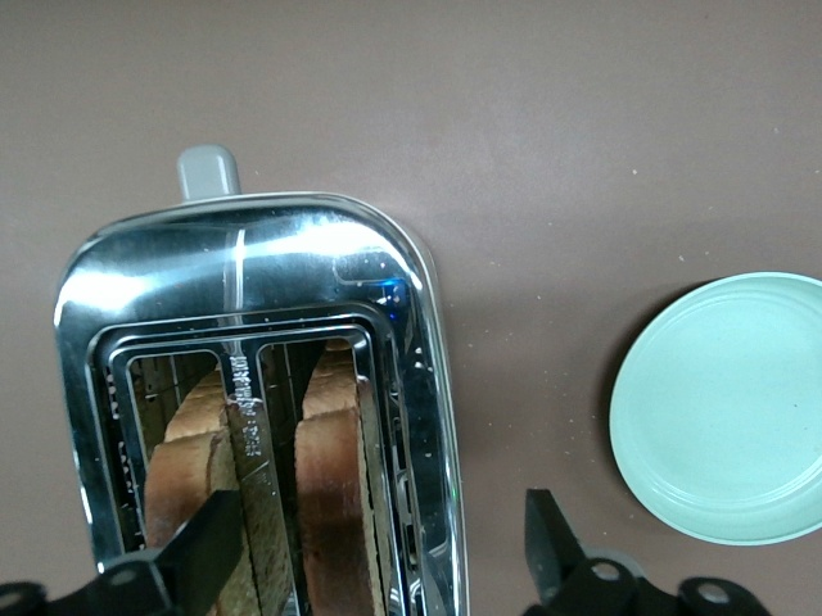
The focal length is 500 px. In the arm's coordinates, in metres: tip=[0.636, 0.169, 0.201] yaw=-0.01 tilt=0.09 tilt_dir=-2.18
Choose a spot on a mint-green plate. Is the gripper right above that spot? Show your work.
Mint-green plate: pixel (717, 398)
Going straight down, the gripper lands at: (391, 463)
Offset right in the picture: about 0.220 m
Offset up in the picture: about -0.036 m, after correcting for the viewing angle (in raw pixels, the point is above the landing spot)
Picture right, in the arm's axes = (cos(yaw), sin(yaw)) = (cos(-0.01), sin(-0.01)) = (1.000, -0.010)
Picture up, in the arm's axes = (-sin(yaw), cos(yaw)) = (0.010, 1.000)
Move = offset right * picture right + offset up * picture up = 0.220 * (1.000, -0.010) + (-0.036) * (0.010, 1.000) = (0.220, -0.038) m
Goal = tip + move = (0.636, 0.169) + (0.220, -0.038) = (0.856, 0.131) m
Distance to move = sqrt(0.220^2 + (-0.038)^2) = 0.223 m
Lined up (within 0.02 m)? 0.223 >= 0.02, so no
